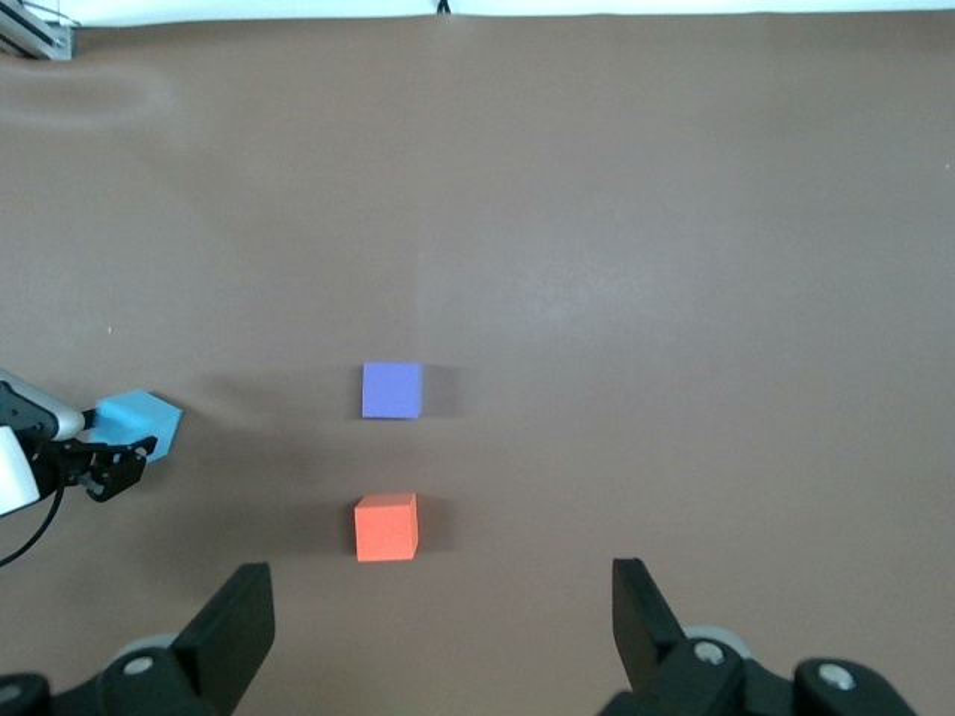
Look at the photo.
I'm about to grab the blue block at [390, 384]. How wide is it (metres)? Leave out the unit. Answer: 0.06
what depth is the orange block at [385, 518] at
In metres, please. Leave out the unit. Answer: 0.64
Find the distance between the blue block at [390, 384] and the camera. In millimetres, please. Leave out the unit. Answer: 638
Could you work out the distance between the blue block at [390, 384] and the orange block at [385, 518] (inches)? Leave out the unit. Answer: 6
